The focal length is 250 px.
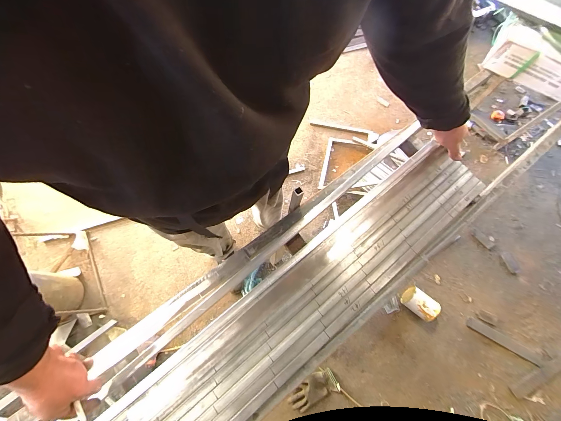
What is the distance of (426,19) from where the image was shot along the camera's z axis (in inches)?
11.05

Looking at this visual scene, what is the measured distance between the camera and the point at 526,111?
4.293 ft

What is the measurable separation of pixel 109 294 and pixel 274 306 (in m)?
1.055

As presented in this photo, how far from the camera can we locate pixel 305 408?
1.058 meters

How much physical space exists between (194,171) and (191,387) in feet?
1.502

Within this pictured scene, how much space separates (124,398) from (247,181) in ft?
1.661

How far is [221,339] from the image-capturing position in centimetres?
51.0

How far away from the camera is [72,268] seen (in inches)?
46.22

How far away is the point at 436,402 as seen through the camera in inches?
42.87

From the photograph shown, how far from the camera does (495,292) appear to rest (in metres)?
1.198

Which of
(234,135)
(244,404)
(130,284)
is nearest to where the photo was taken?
(234,135)

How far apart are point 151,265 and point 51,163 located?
1180 mm

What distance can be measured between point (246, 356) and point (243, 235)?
80.9 centimetres

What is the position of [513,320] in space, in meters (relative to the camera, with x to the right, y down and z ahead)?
(1.101, 0.522, 1.163)

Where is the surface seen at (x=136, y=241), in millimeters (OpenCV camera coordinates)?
(-740, 158, 1266)

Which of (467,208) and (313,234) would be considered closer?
(467,208)

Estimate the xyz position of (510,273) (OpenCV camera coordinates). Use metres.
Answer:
(1.128, 0.308, 1.206)

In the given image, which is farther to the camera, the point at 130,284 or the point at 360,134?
the point at 360,134

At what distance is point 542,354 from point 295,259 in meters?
1.392

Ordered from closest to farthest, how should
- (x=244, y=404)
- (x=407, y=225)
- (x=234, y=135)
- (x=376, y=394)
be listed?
(x=234, y=135)
(x=244, y=404)
(x=407, y=225)
(x=376, y=394)

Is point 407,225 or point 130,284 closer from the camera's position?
point 407,225

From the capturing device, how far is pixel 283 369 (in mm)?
504

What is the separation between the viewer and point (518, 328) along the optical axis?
1.159 metres
